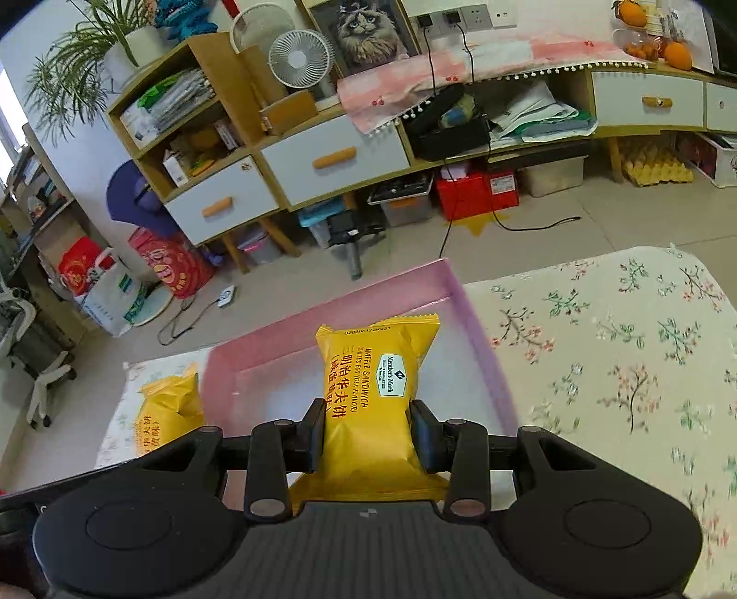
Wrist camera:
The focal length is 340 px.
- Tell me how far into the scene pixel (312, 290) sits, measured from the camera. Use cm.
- In this image, the depth of pixel (312, 290) is roughly 96.2 cm.
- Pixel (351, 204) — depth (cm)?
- The distance between the lens and pixel (351, 204) is 95.0 cm.
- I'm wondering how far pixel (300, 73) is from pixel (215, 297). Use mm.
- The actual distance between pixel (215, 297) and pixel (300, 73) is close to 811 mm.
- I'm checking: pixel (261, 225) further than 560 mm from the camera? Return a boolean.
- true
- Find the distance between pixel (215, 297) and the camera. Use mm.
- In camera coordinates, pixel (215, 297) has a depth of 1157 mm.
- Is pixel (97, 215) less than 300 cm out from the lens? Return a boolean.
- true
